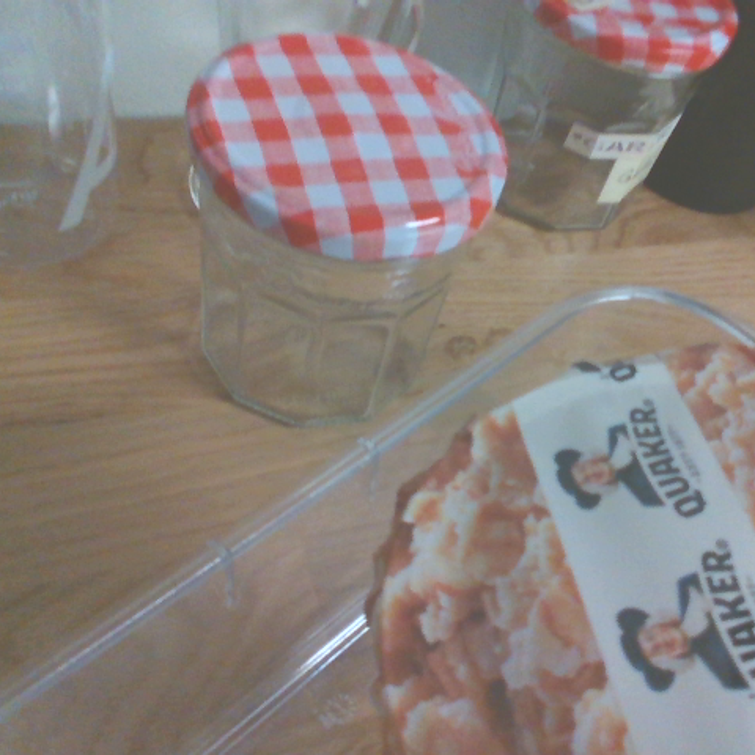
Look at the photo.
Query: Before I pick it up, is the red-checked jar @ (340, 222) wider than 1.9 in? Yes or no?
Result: Yes
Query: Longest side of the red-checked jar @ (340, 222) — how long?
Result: About 4.6 in
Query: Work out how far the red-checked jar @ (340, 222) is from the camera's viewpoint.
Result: About 9.2 in
